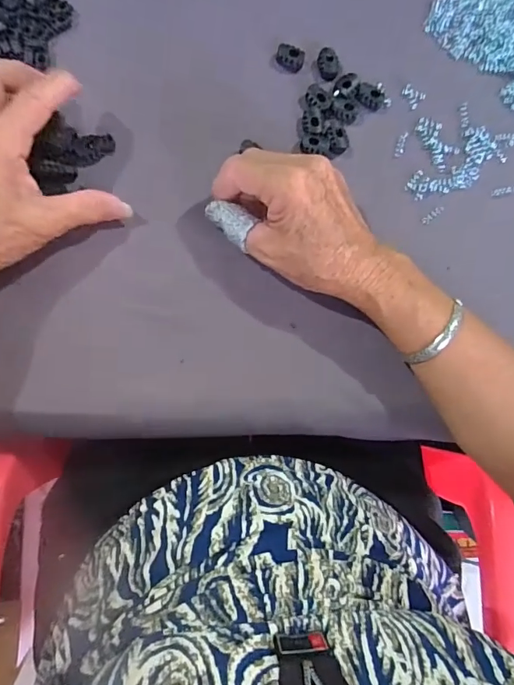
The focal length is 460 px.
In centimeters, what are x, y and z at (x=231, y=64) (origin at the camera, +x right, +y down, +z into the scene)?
(-2.1, -23.7, 40.5)

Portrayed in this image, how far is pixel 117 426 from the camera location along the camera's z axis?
0.350m

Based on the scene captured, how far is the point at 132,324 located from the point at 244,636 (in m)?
0.223

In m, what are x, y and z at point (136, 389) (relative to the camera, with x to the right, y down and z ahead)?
(-0.091, 0.036, 0.355)

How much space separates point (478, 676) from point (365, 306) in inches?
8.48

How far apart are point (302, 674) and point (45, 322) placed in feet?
0.877

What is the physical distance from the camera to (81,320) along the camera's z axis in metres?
0.340

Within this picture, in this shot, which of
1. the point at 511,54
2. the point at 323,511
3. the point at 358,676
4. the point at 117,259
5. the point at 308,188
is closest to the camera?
the point at 358,676

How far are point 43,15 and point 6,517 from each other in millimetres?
368

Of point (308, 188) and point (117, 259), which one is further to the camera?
point (117, 259)

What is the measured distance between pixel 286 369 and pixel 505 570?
23.6 cm

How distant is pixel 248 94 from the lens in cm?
41.0

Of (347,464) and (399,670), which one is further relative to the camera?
(347,464)

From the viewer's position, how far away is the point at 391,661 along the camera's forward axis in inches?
8.68

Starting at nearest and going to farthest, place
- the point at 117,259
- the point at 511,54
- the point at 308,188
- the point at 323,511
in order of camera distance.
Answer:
the point at 308,188, the point at 323,511, the point at 117,259, the point at 511,54

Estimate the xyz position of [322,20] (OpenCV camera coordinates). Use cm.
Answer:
(5.6, -27.0, 39.6)

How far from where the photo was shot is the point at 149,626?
26.4cm

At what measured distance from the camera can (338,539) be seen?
0.306 m

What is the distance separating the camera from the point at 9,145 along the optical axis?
0.288 metres

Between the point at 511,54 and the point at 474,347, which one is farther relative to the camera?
the point at 511,54

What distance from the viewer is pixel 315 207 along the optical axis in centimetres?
28.6

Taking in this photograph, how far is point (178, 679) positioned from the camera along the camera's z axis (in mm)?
210
